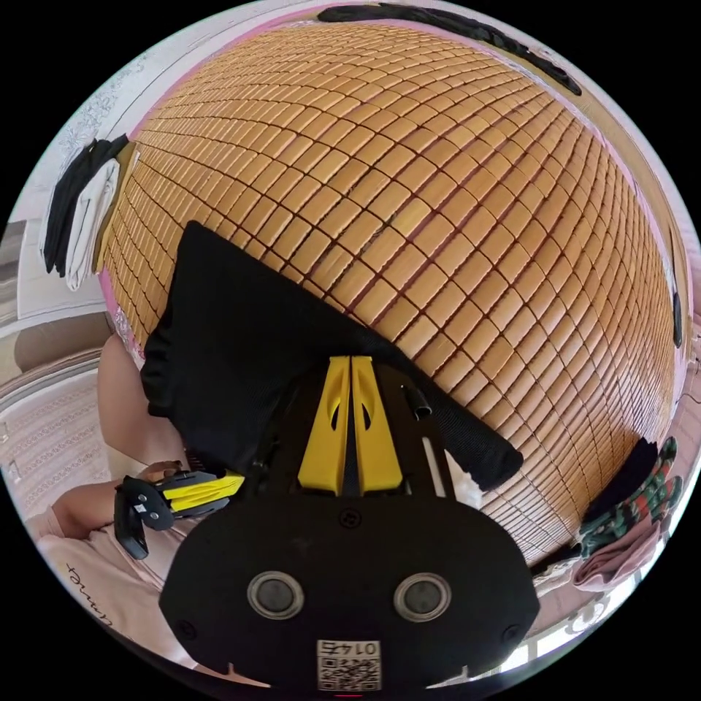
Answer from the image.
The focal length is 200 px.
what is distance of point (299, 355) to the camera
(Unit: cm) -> 13 cm.
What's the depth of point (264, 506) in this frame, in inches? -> 2 in.
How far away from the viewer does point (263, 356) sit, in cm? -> 14 cm.
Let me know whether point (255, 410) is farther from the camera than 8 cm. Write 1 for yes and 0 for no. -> 1
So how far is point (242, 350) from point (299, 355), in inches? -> 2 in.
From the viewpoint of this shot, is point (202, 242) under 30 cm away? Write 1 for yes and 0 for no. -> 1
